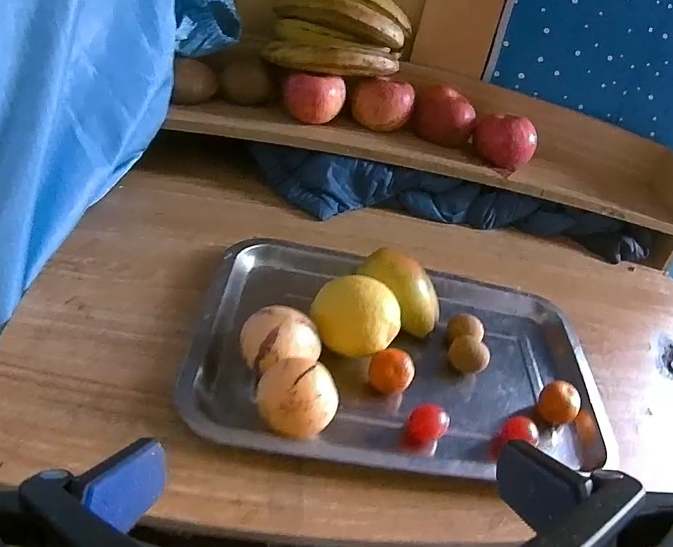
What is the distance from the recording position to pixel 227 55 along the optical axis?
523 millimetres

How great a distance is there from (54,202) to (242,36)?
284mm

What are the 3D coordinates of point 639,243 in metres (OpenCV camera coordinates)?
(0.388, -0.045, 0.586)

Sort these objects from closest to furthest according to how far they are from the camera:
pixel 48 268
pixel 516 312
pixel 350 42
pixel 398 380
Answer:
1. pixel 398 380
2. pixel 48 268
3. pixel 516 312
4. pixel 350 42

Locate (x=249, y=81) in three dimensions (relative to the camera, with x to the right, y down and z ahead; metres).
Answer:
(-0.090, -0.202, 0.517)

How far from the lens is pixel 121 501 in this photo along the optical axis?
9.5cm

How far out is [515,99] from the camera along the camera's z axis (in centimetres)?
58.1

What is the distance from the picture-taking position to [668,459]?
0.343 meters

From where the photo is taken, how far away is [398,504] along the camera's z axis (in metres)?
0.280

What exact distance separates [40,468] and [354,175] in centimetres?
39.4

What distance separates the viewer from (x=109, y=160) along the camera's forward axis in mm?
413

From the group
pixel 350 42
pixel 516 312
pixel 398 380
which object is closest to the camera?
pixel 398 380

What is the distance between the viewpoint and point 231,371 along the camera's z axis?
1.100 feet

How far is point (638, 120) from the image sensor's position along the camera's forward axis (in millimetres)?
601

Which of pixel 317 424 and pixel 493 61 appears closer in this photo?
pixel 317 424

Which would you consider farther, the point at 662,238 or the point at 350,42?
the point at 662,238

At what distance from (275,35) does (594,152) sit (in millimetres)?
427

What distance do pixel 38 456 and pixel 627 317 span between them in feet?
1.785

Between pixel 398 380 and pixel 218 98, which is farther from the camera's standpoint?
pixel 218 98

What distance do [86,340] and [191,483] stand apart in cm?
13.2

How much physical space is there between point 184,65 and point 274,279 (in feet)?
0.843

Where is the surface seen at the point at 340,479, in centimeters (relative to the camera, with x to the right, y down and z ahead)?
(0.3, 12.0, 28.6)

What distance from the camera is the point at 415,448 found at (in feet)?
1.034
